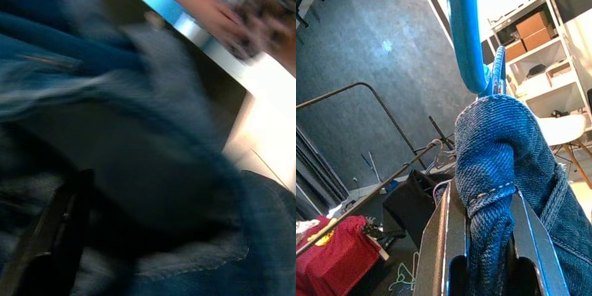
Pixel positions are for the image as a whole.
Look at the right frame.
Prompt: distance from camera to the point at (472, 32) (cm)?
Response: Approx. 8.6 centimetres.

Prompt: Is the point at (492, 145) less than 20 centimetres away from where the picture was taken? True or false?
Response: True.

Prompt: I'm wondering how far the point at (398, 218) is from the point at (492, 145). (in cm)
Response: Approx. 100.7 centimetres.

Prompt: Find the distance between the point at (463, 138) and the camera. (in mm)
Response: Approx. 84 millimetres.

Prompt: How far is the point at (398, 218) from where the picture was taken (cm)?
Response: Approx. 102.6 centimetres.

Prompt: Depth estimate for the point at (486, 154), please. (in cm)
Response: Approx. 7.9 centimetres.

